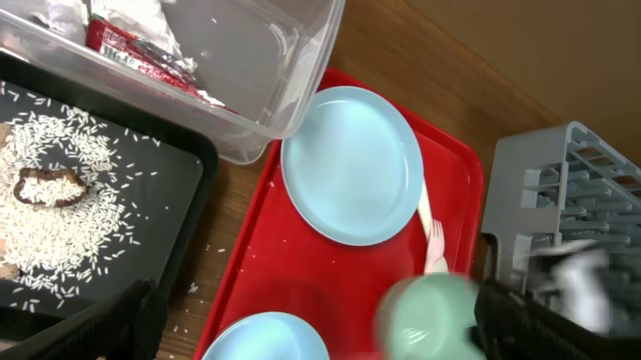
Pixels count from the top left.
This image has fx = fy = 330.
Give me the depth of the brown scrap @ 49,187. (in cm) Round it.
The camera is 25 centimeters from the brown scrap @ 49,187.
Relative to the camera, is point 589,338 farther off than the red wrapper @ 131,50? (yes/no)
No.
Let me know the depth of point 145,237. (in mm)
It's 291 millimeters away.
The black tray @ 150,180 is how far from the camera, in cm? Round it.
Maybe 30 centimeters.
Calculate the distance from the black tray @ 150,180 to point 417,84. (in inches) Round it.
They're about 14 inches apart.
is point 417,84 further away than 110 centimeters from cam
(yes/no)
No.
